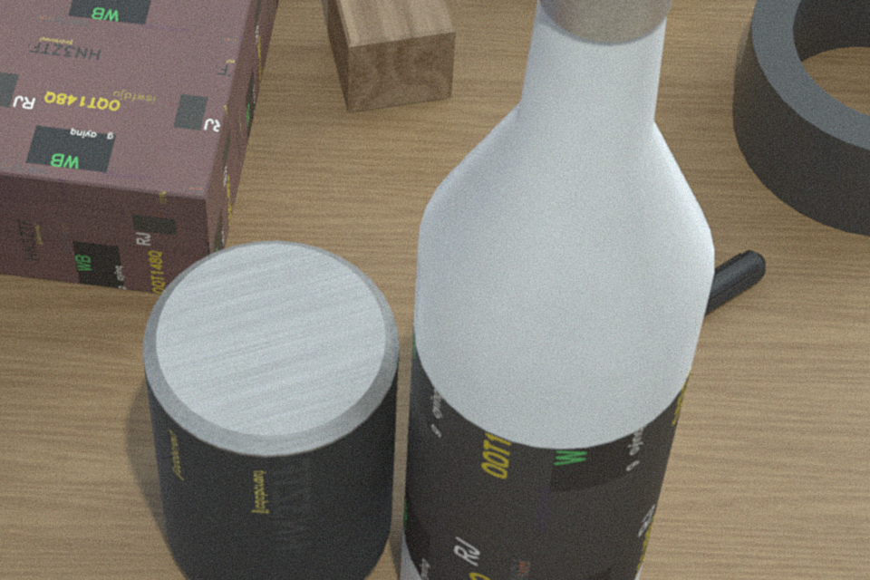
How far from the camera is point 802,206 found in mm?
806

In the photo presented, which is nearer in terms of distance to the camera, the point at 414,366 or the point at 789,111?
the point at 414,366

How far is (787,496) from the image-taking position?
2.439ft

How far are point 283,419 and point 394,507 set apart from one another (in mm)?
120

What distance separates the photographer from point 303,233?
31.38 inches

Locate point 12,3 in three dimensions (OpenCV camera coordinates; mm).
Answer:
(-147, -100, 774)

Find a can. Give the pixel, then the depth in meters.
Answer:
(274,414), 0.626 meters

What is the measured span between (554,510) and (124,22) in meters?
0.27

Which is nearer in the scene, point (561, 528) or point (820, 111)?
point (561, 528)

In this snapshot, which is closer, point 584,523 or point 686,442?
point 584,523

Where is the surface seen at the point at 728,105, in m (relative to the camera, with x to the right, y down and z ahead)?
(0.110, -0.069, 0.838)

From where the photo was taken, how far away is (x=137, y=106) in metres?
0.75

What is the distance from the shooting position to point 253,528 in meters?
0.66

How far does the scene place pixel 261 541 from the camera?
665 millimetres

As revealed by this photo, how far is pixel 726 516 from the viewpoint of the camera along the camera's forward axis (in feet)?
2.42

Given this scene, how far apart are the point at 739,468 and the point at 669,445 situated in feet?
0.46

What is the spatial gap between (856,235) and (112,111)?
27.1 centimetres

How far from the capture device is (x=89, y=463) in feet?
2.43
